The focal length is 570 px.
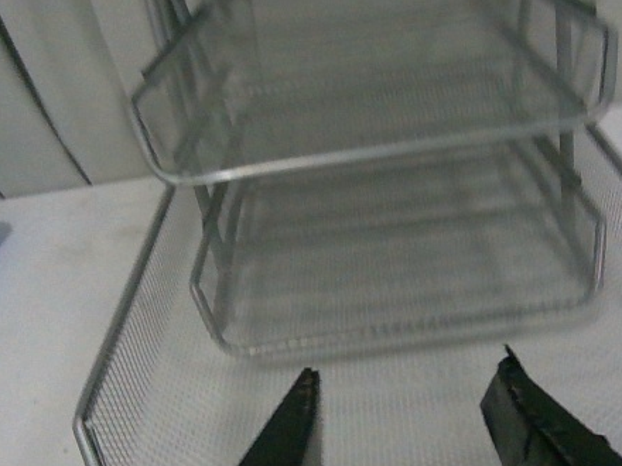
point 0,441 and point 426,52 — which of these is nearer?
point 0,441

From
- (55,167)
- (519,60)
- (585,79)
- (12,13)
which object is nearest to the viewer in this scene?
(585,79)

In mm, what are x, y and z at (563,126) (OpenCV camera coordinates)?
(130, -55, 285)

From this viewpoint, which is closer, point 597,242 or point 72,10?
point 597,242

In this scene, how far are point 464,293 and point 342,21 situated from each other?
0.304 metres

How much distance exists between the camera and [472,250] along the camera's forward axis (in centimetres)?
45.9

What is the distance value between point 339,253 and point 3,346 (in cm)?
29.1

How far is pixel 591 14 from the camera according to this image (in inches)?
12.59

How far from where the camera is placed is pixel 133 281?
29.9 centimetres

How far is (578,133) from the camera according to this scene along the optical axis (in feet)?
1.155

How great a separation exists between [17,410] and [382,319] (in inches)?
10.70

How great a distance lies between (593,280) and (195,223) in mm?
261

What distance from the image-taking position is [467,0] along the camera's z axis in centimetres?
54.7

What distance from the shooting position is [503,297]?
1.346 feet

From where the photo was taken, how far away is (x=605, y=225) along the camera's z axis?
12.57 inches

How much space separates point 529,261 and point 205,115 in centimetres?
27.9

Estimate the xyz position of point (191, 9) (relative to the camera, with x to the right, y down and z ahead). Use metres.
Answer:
(-0.114, -0.215, 0.551)

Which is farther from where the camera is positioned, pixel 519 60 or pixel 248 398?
pixel 519 60

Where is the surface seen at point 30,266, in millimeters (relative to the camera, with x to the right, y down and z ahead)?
(-277, 33, 566)

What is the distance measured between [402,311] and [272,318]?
0.098m

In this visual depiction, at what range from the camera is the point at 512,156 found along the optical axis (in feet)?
1.863

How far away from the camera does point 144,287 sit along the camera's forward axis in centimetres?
30.5

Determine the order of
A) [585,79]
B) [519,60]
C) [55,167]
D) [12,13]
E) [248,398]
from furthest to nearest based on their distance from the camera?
[55,167] → [12,13] → [519,60] → [248,398] → [585,79]
